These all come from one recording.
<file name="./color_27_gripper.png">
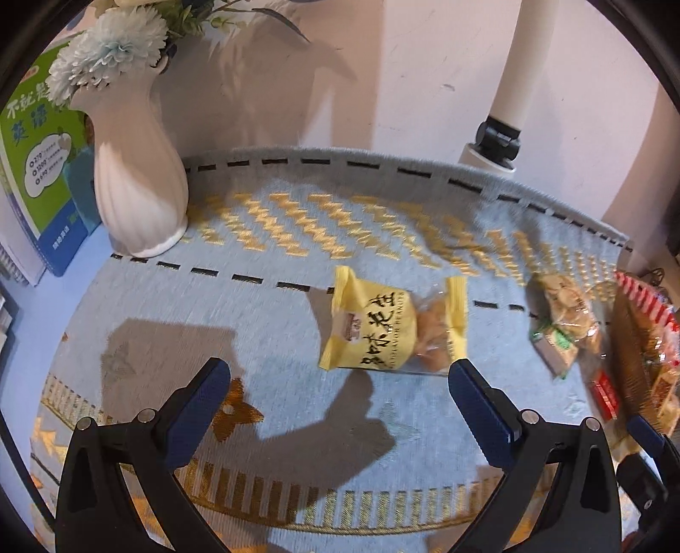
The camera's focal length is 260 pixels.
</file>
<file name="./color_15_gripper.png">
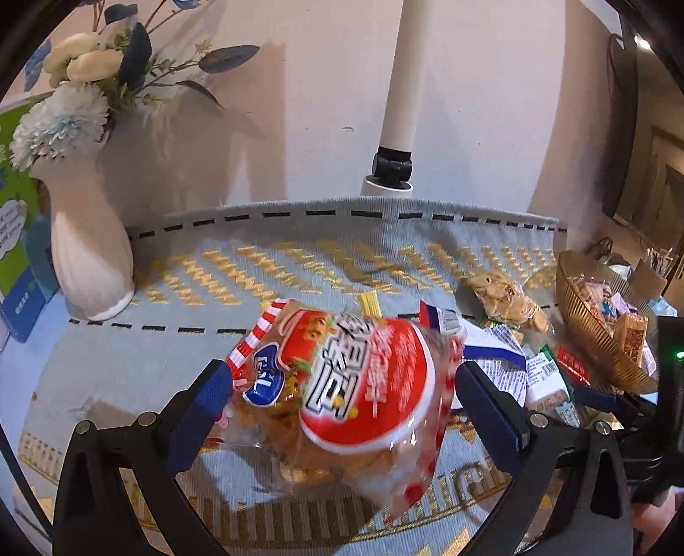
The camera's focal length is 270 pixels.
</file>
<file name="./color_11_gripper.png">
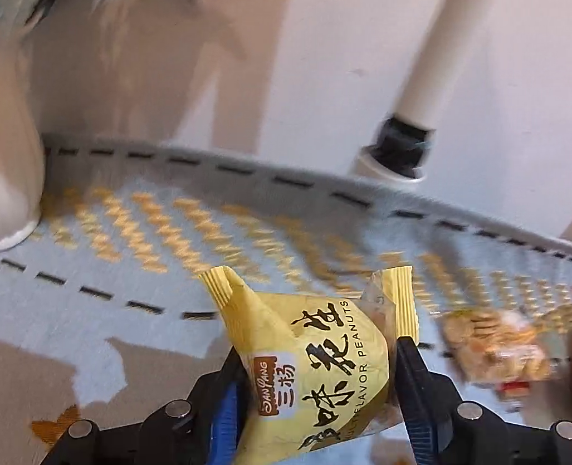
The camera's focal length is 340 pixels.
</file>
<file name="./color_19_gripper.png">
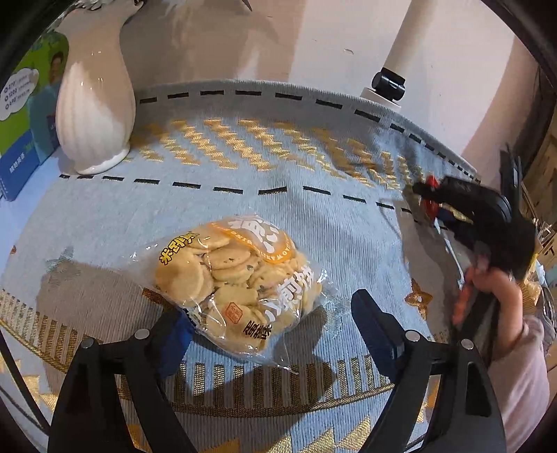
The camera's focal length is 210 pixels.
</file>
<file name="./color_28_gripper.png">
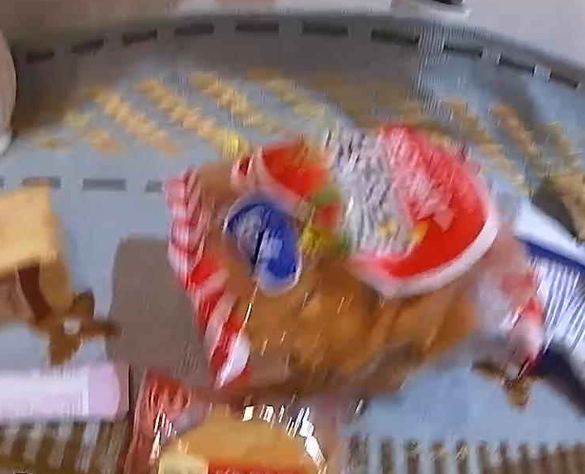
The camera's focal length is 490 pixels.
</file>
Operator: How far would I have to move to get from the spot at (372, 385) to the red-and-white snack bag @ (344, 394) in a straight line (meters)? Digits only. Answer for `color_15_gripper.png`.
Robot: 0.011
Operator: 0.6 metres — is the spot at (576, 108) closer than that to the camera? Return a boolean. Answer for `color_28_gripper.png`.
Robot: true
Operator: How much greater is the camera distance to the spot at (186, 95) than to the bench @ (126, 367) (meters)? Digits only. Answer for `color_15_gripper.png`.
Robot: 0.037
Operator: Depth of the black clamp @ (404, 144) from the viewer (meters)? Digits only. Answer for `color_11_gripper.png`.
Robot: 0.195
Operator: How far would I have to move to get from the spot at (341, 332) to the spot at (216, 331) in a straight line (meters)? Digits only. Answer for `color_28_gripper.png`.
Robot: 0.034
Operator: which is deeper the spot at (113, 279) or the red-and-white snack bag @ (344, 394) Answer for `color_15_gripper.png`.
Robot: spot at (113, 279)
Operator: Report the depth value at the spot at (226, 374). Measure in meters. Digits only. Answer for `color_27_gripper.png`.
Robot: 0.102
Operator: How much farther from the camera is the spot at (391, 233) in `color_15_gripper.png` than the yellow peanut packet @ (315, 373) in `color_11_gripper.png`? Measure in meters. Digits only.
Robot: 0.143
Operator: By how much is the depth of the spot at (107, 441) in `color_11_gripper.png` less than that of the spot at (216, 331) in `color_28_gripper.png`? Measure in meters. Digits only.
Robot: 0.059
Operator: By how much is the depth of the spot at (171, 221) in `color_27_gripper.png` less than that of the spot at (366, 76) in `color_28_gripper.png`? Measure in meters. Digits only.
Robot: 0.081
